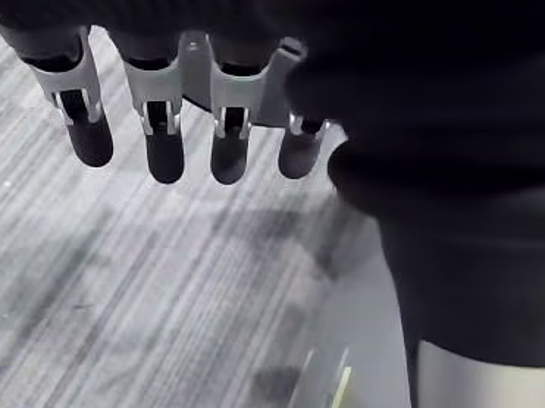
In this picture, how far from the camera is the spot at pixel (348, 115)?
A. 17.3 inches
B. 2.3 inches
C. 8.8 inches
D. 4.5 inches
B
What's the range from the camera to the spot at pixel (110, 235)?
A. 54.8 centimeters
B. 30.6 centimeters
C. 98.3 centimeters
A
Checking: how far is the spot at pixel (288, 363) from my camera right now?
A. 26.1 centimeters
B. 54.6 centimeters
B
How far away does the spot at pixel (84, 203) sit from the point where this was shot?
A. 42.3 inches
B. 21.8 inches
B
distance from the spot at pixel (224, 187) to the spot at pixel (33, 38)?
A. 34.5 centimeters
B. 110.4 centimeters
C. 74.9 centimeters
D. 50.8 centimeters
D
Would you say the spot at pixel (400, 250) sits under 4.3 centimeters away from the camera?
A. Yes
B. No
B
